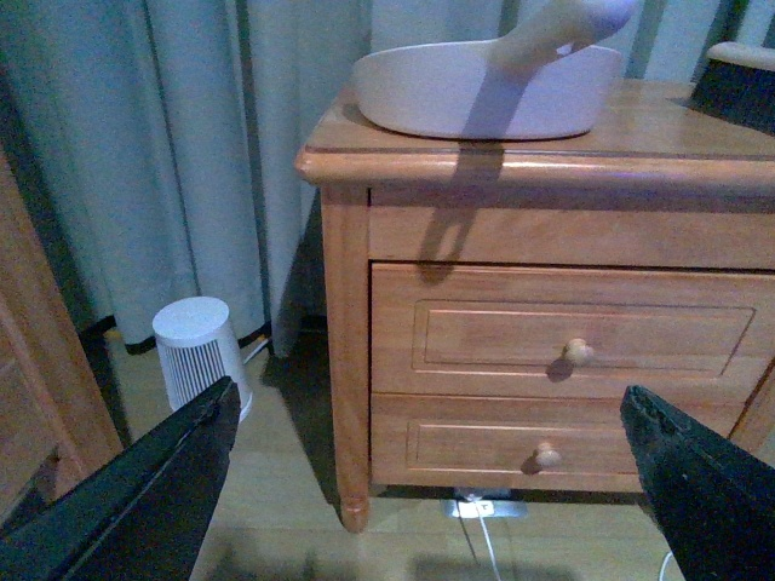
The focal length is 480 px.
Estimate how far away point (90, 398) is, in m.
0.51
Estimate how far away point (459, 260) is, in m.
0.39
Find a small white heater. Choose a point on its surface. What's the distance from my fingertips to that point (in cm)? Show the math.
Where the fingertips would meet: at (429, 398), depth: about 10.2 cm
Small white heater: at (197, 345), depth: about 69.3 cm
Forward = object depth - fingertip depth = 69.3 - 10.2 = 59.1 cm
Right of the fingertips: about -28.0 cm
Down from the fingertips: about 4.8 cm
Total distance = sqrt(forward^2 + right^2 + down^2) = sqrt(59.1^2 + (-28.0)^2 + 4.8^2) = 65.6 cm
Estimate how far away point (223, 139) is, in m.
0.70
